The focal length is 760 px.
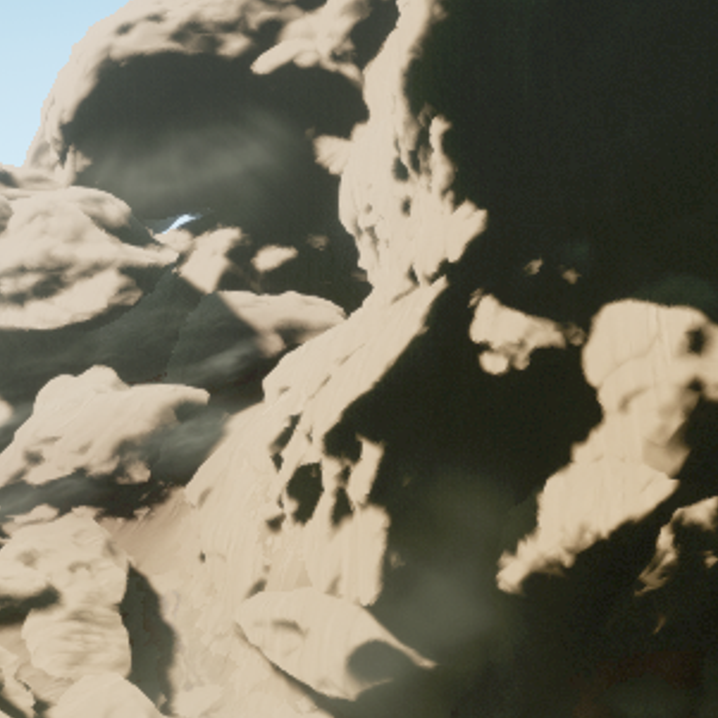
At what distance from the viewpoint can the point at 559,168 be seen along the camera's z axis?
43.7 metres

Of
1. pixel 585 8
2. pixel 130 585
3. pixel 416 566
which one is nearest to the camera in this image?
pixel 585 8

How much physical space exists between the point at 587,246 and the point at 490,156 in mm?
7729

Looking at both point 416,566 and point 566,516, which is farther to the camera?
point 416,566

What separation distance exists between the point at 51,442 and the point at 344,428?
38600 mm

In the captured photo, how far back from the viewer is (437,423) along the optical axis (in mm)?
41622

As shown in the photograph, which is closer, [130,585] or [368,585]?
[368,585]

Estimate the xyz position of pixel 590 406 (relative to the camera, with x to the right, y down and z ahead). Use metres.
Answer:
(11.94, 2.31, 38.49)

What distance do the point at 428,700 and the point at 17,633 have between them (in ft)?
77.4

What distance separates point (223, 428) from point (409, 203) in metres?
36.6

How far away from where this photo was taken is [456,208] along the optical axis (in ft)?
144

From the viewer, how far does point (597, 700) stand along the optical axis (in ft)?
129

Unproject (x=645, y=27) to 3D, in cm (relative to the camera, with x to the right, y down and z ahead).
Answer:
(1584, -1831, 3839)

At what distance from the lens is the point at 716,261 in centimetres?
3880

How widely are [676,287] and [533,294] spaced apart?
7684 mm

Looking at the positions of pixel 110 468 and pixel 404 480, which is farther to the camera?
pixel 110 468

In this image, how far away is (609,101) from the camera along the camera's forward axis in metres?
41.1

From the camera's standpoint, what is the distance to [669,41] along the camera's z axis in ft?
126

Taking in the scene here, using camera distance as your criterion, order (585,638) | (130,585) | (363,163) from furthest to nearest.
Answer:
(363,163) > (130,585) > (585,638)

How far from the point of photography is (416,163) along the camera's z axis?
4725 cm

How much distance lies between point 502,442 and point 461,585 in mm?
7442

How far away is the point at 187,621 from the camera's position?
54.6 m

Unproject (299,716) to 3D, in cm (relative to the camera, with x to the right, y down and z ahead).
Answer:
(-272, 1856, 4470)
